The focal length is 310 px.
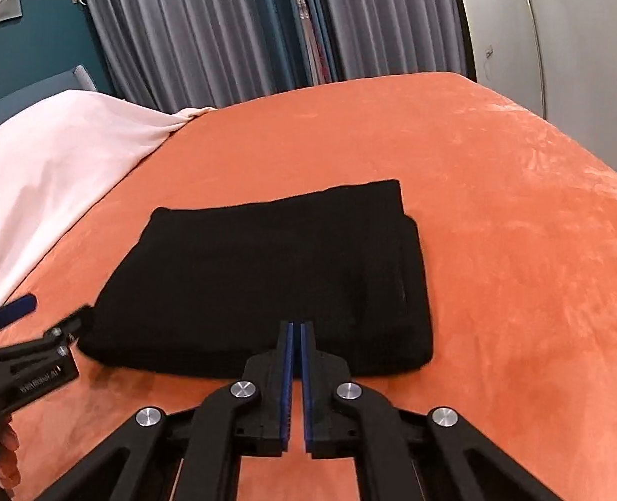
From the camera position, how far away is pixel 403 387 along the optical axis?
17.0 cm

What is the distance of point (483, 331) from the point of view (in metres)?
0.18

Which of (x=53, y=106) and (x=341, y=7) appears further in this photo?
(x=341, y=7)

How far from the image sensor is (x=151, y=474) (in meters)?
0.05

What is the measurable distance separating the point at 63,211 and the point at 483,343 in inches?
34.92

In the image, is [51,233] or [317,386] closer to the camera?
[317,386]

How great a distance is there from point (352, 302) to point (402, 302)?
3.0 centimetres

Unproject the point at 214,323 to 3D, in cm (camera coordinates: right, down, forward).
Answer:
(-6.4, 5.0, 19.9)

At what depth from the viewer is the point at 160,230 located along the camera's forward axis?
316 millimetres

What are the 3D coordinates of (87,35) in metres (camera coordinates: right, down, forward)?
(-1.598, -1.581, 1.377)

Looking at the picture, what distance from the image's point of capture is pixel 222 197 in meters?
0.45

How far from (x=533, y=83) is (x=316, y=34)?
1.35 meters

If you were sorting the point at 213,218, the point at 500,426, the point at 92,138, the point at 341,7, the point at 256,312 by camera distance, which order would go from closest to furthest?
the point at 500,426 < the point at 256,312 < the point at 213,218 < the point at 92,138 < the point at 341,7

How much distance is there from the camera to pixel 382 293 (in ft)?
0.58

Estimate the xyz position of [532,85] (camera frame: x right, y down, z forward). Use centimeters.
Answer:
(138.4, -101.2, 130.6)

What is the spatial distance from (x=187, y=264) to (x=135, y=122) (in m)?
0.99

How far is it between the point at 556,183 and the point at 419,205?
0.20 metres

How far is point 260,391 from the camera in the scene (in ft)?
0.27

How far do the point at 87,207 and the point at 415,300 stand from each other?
826 millimetres

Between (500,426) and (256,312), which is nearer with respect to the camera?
(500,426)

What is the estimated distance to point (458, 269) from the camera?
0.768 feet

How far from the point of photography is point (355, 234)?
0.22 m

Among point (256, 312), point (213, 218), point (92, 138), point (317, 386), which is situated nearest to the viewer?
point (317, 386)
